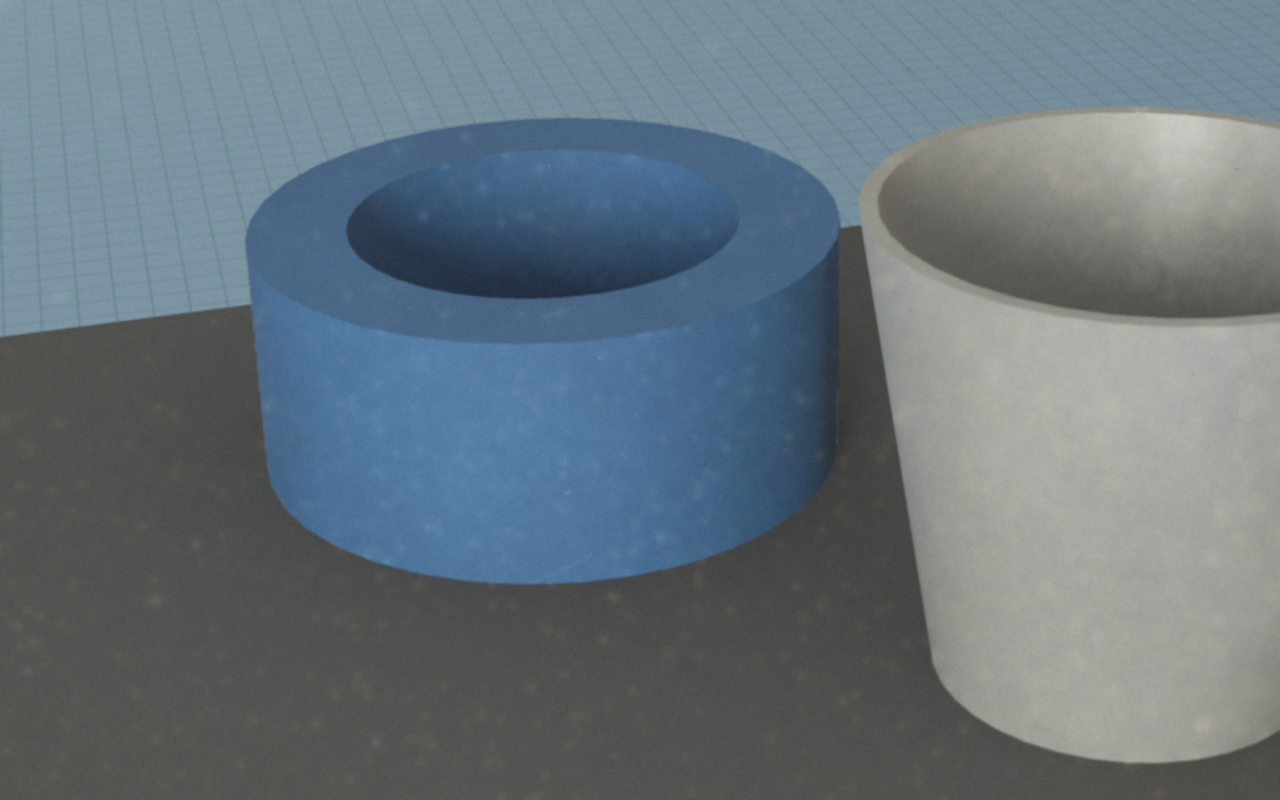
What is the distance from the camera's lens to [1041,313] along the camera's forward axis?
0.366 m

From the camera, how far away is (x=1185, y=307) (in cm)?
44.7

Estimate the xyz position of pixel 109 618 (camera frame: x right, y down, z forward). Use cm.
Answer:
(-9.5, 3.9, 45.7)

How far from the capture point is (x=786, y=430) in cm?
47.6

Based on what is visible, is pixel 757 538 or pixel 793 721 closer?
pixel 793 721

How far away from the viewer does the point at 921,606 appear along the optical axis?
1.491 feet

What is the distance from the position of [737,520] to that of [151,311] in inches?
69.47

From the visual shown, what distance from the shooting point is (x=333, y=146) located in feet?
8.306

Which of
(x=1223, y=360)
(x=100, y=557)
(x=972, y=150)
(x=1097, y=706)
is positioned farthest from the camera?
(x=100, y=557)

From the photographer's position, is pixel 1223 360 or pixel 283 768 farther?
pixel 283 768

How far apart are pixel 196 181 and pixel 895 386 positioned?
2.112 metres

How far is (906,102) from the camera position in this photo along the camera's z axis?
102.69 inches

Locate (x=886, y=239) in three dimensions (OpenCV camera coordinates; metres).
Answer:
(0.038, -0.025, 0.392)

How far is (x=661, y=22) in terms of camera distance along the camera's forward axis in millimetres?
2864

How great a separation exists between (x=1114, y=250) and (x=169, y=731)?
0.181 m

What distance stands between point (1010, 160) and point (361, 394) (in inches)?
4.79

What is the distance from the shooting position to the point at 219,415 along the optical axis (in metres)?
0.530

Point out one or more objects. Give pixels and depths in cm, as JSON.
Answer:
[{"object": "cup", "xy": [1091, 424], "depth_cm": 37.4}]
